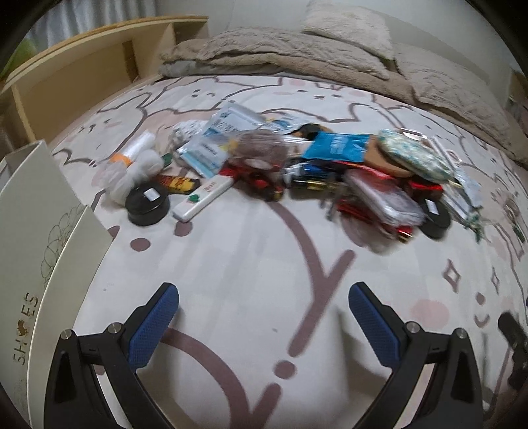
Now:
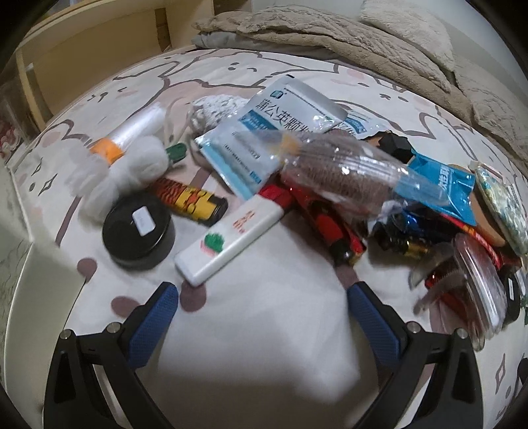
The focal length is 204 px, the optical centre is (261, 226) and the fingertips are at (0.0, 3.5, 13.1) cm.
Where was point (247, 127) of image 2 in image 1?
[208, 137]
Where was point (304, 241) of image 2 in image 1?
[248, 194]
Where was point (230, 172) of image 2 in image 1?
[200, 165]
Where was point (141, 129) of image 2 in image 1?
[141, 146]
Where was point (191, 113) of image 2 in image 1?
[172, 134]
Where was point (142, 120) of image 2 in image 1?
[139, 141]
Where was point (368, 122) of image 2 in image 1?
[294, 121]
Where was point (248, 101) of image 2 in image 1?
[207, 121]
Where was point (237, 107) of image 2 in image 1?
[201, 126]
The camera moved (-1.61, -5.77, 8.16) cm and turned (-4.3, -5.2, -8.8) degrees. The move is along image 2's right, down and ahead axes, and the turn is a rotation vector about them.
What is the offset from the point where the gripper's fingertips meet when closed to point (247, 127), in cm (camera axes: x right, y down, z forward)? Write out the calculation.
Match in image 1: (208, 137)
Lens distortion: too large to triangulate
Depth: about 13.8 cm
Right of the camera: about -1.1 cm
Down from the camera: about -7.4 cm
Offset = (right, down, depth) - fingertips = (-1.1, -7.4, 13.8) - (0.0, 3.5, 13.1) = (-1.1, -10.9, 0.7) cm
Between the fingers? no
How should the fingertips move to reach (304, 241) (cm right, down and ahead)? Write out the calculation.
Match in image 1: (248, 194)
Lens distortion: small
With the camera's turn undone = (248, 194) rotated by (4.3, 5.2, 8.8) degrees = (273, 178)
Shift in y = 178 - 241 = -63 px
Pixels from centre = 178 - 226 = -48 px
Depth = (focal length * move down - pixels from centre * move ahead) / shift = (204 * (-5.77) - (-48) * 8.16) / (-63) = (-1177.08 - (-391.68)) / (-63) = -785.4 / (-63) = 12.5 cm
Right of the camera = (x - centre x) * depth / focal length = (304 - 261) * 12.5 / 204 = 2.6 cm
Down from the camera = (y - centre y) * depth / focal length = (241 - 226) * 12.5 / 204 = 0.9 cm
Offset = (right, down, depth) - fingertips = (2.6, 0.9, 12.5) - (0.0, 3.5, 13.1) = (2.6, -2.6, -0.6) cm
Between the fingers? no
